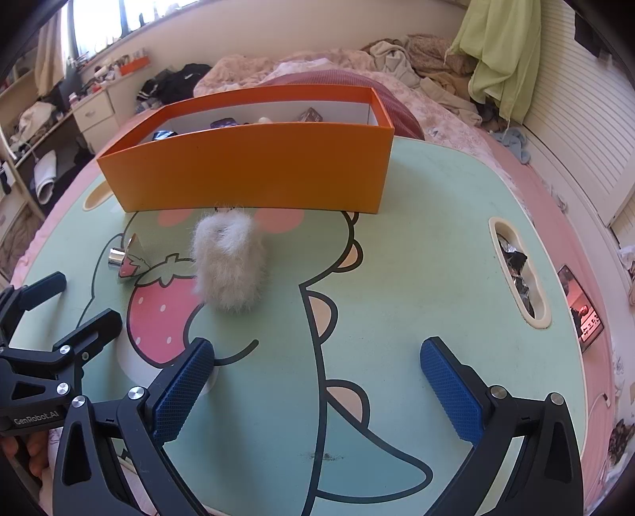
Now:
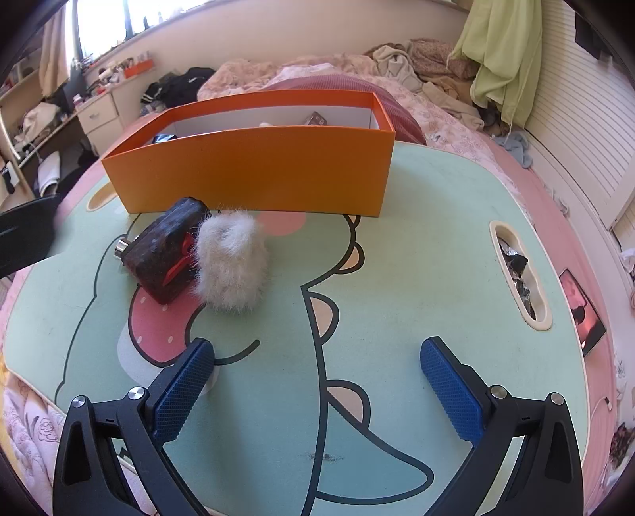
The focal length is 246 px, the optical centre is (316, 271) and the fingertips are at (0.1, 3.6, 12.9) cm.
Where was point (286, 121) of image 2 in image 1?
[283, 117]
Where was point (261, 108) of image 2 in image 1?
[258, 104]
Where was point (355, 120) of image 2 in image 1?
[353, 116]
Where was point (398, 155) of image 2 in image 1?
[396, 150]
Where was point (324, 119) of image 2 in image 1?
[320, 116]
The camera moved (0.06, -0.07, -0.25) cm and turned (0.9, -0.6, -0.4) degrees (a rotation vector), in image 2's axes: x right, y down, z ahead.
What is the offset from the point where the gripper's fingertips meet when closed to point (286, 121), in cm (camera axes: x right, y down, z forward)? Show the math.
Same point in image 1: (283, 117)
Lens distortion: too large to triangulate
Depth by eye ~ 23.4 cm
Right of the camera ~ -3.3 cm
Down from the camera ~ -16.5 cm
From the fingertips = (right, down, depth) - fingertips = (-3.3, -16.5, 23.4) - (0.1, 3.6, 12.9) = (-3.4, -20.1, 10.5) cm
Is that point where the fingertips would close? no
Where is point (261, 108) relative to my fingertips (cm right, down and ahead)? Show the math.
Same point in image 1: (258, 104)
Lens distortion: too large to triangulate
Depth by eye ~ 22.5 cm
Right of the camera ~ -6.1 cm
Down from the camera ~ -18.0 cm
From the fingertips = (right, down, depth) - fingertips = (-6.1, -18.0, 22.5) - (0.1, 3.6, 12.9) = (-6.2, -21.6, 9.6) cm
Is that point where the fingertips would close? no
